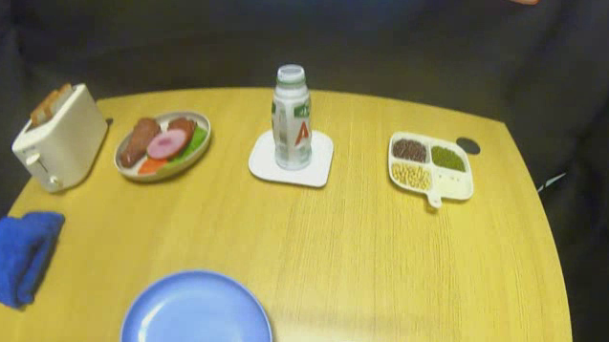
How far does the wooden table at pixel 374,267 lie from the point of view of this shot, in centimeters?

40.7cm

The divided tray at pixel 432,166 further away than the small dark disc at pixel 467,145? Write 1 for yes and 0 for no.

0

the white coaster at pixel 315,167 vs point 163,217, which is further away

the white coaster at pixel 315,167

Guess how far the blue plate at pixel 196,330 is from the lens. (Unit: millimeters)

326mm

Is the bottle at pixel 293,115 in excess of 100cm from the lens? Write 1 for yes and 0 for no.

0

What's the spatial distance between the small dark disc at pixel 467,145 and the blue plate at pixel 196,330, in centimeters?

65.9cm

